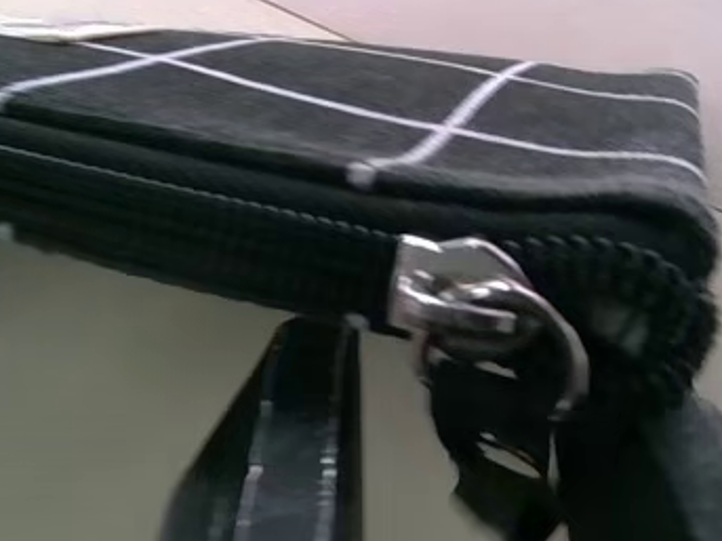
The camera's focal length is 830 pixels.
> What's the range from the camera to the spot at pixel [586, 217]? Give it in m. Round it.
Around 0.07 m.
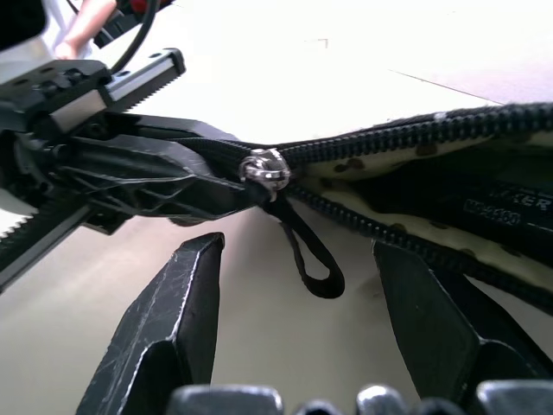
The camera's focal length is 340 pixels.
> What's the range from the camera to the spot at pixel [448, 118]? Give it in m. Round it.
Around 0.06 m.
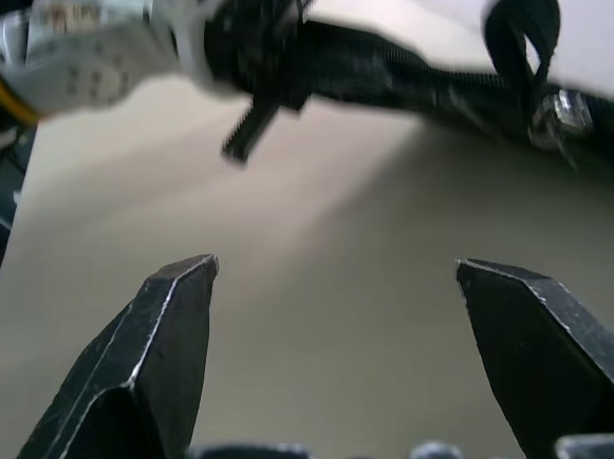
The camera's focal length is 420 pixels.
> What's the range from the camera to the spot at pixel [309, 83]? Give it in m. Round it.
Around 0.20 m.
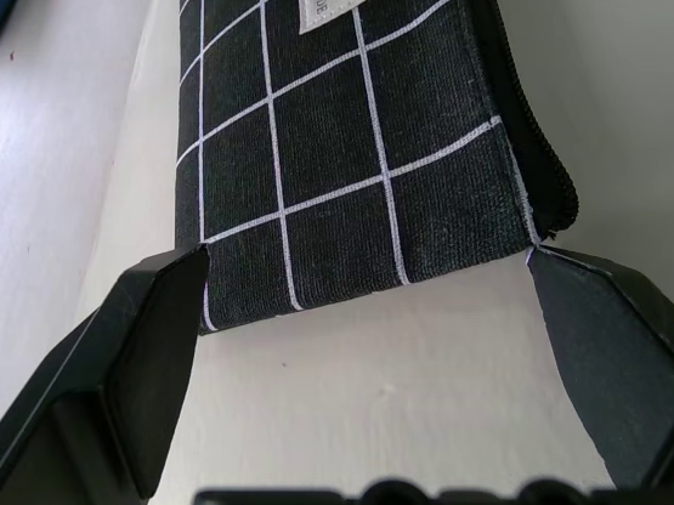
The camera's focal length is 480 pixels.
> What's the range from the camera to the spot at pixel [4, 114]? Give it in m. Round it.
Around 0.34 m.
